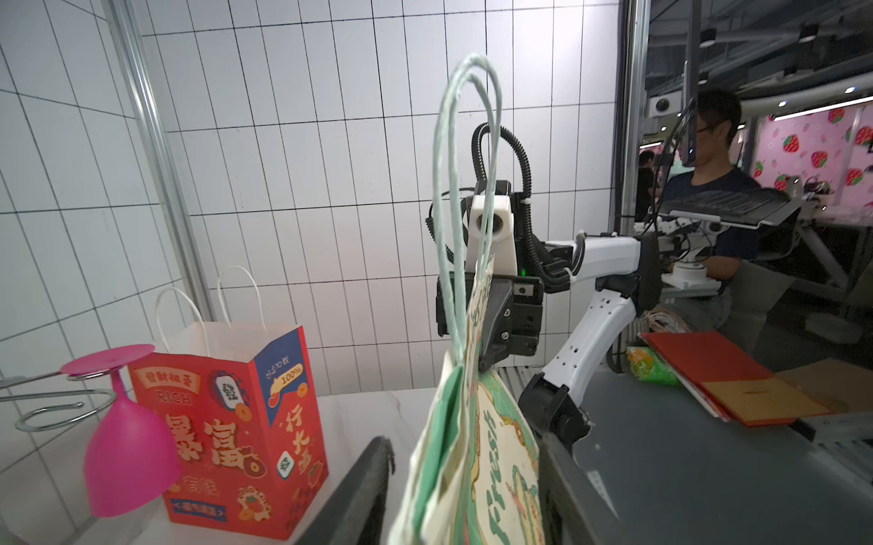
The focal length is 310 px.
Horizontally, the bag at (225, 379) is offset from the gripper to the left.
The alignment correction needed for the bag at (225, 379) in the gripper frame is 287 millimeters to the left and 199 millimeters down.
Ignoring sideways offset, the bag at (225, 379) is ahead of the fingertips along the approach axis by 227 millimeters.
